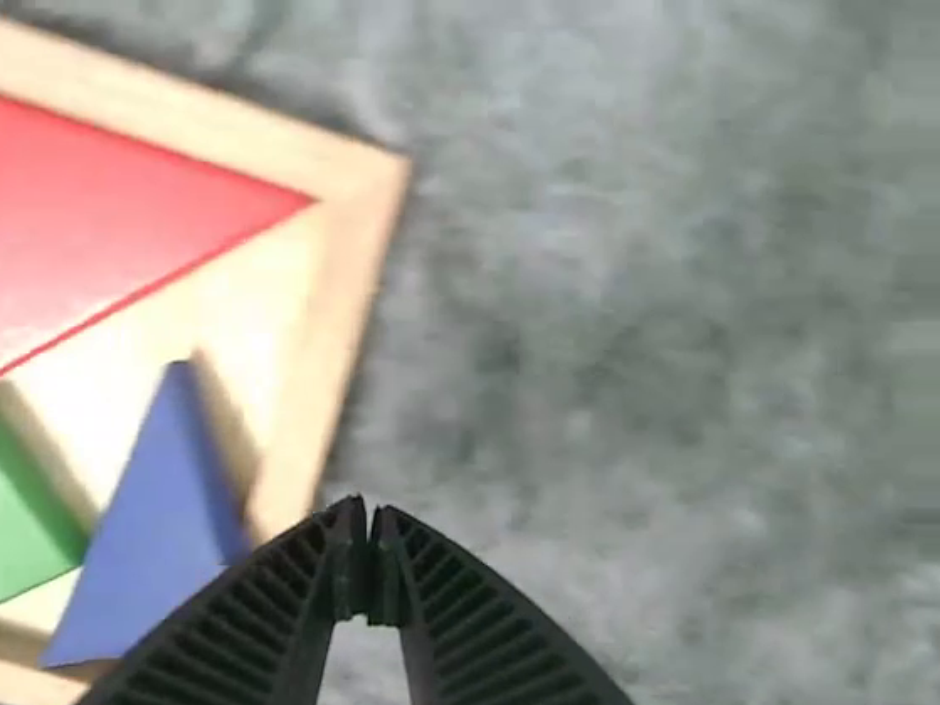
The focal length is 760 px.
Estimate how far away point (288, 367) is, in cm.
13.9
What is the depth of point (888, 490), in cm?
14.8
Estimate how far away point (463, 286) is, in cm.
13.7
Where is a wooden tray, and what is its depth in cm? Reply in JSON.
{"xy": [296, 285], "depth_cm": 13.6}
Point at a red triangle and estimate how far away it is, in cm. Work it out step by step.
Pixel: (24, 219)
Opposite edges: (12, 366), (90, 126)
Span in the image = sqrt((90 - 12)**2 + (366 - 126)**2) = 252 px
True span ~ 4.3 cm
Depth = focal length * true span / span in the image = 760 * 4.3 / 252 = 13.0 cm
